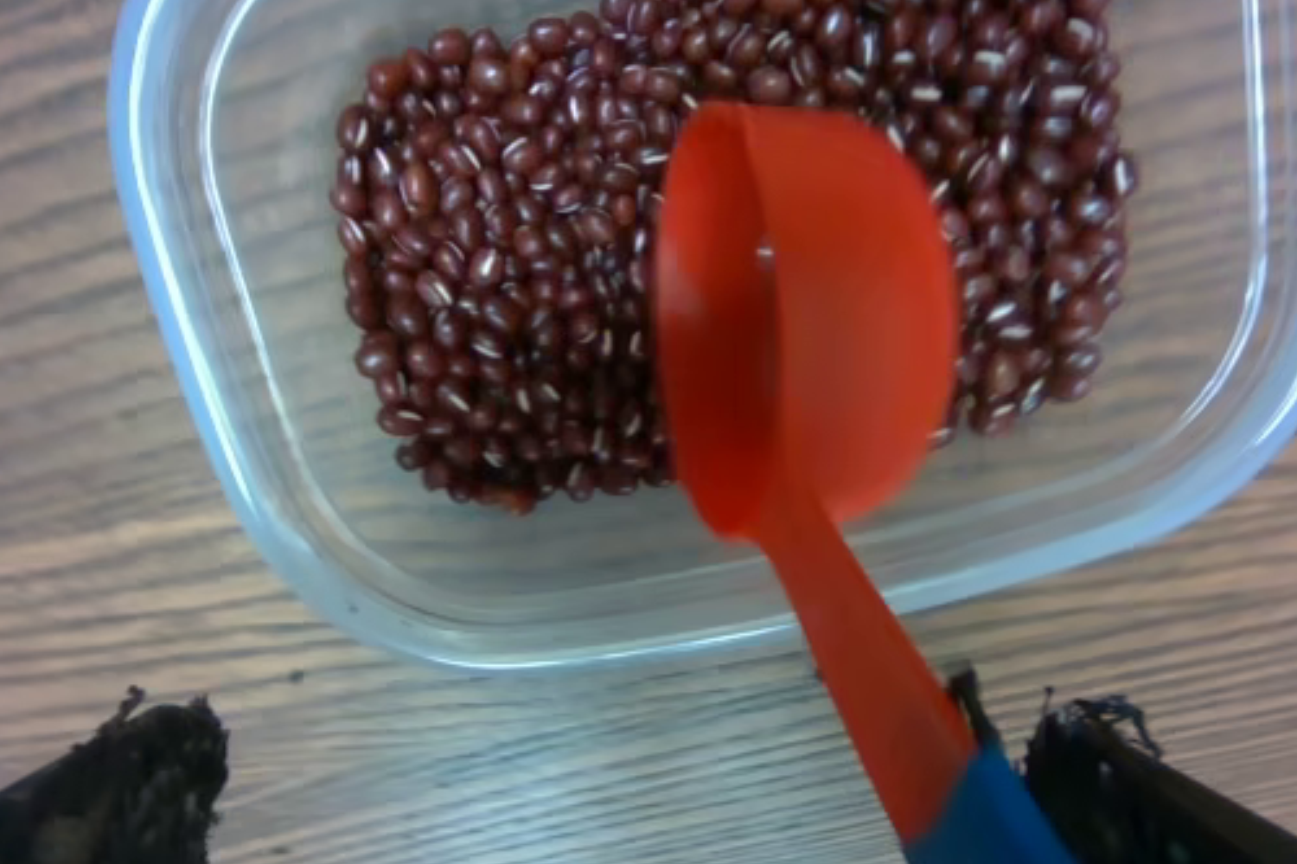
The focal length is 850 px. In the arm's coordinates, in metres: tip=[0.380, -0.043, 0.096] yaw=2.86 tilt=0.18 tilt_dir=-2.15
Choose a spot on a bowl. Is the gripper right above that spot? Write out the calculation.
Bowl: at (587, 582)
Spot straight below the gripper: (618, 637)
Error right in the picture: about -0.005 m
Error up in the picture: about -0.024 m (as if seen from straight overhead; perspective puts the point's pixel above the landing spot)
Picture right, in the arm's axes = (cos(yaw), sin(yaw)) = (cos(2.86), sin(2.86)) = (-0.961, 0.278)
Picture up, in the arm's axes = (-sin(yaw), cos(yaw)) = (-0.278, -0.961)
Move = error right * picture right + error up * picture up = -0.005 * (-0.961, 0.278) + (-0.024) * (-0.278, -0.961) = (0.011, 0.022) m
Goal = tip + move = (0.380, -0.043) + (0.011, 0.022) = (0.391, -0.021) m
Length of the move = sqrt(0.011^2 + 0.022^2) = 0.025 m
Lined up (within 0.02 m)? 0.025 >= 0.02, so no
